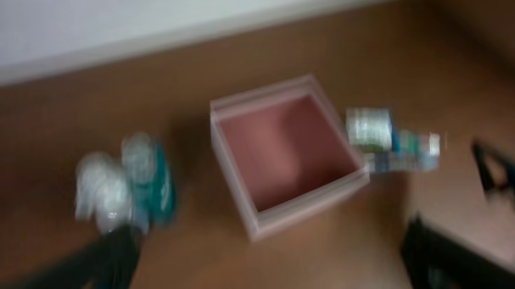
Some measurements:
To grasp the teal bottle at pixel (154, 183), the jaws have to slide left.
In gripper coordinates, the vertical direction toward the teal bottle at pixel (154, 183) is down.
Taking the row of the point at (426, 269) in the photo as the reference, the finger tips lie above it.
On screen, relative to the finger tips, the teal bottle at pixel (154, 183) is higher.
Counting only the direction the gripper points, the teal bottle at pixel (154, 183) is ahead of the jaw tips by 0.211 m.
